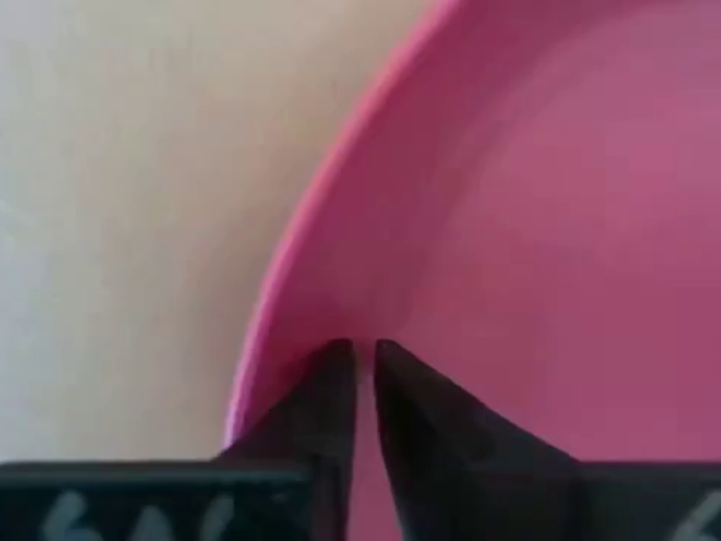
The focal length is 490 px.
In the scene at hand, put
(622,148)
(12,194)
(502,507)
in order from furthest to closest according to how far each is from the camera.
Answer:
(622,148)
(12,194)
(502,507)

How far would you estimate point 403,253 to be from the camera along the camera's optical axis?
11.7 centimetres

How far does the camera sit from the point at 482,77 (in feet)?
0.36

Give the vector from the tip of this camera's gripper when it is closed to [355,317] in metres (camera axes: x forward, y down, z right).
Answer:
(0.007, -0.009, -0.003)

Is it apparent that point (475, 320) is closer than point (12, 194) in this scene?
No

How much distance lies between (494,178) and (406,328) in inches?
1.66

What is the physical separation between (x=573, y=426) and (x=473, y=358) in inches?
1.71

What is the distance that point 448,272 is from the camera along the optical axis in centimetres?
12.2

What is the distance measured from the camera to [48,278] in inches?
3.86

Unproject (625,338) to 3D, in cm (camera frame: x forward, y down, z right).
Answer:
(14.8, 2.0, 7.7)

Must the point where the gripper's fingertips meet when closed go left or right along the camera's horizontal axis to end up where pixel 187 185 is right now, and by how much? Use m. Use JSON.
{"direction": "left", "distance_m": 0.039}

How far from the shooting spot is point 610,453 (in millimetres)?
155

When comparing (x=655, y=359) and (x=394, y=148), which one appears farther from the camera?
(x=655, y=359)

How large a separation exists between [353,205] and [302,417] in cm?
5.6

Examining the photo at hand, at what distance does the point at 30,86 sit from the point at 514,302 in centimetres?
12.0

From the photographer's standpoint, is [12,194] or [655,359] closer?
[12,194]

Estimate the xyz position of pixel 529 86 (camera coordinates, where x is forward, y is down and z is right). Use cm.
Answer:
(11.5, -4.2, 3.8)

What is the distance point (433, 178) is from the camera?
0.377ft

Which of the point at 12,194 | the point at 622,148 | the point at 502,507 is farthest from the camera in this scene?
the point at 622,148

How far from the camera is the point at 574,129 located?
0.12m

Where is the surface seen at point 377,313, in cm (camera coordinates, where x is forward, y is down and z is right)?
(11.8, 1.0, 0.4)

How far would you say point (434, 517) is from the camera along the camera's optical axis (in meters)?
0.07

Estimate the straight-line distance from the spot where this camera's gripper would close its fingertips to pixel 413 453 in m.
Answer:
0.04

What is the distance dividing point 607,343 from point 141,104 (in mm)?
137

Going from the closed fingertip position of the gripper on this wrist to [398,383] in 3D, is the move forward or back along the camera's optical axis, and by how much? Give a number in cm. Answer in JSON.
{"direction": "back", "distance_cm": 2.7}

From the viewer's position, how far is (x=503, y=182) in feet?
0.40

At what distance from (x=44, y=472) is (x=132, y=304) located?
0.08 metres
